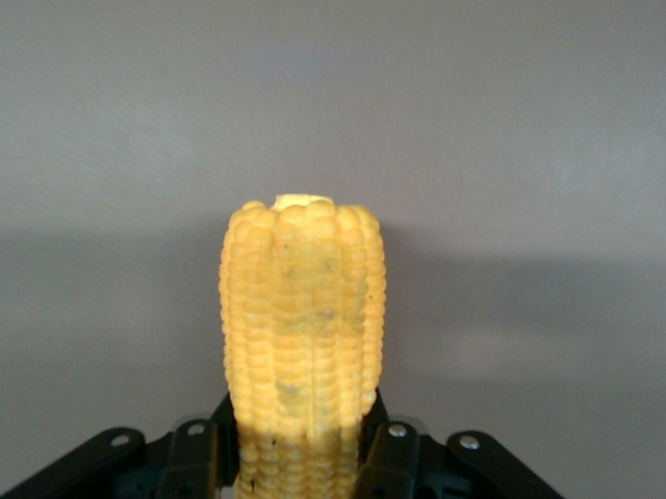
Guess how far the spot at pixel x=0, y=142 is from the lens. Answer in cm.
17.4 centimeters
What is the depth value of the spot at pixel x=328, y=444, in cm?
11.7 centimeters
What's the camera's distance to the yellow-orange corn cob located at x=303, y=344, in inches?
4.4 inches
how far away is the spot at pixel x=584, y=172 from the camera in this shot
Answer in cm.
16.8 centimeters
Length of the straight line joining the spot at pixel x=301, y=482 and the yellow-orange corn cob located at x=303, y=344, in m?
0.044 meters
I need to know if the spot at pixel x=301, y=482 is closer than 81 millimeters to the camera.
no
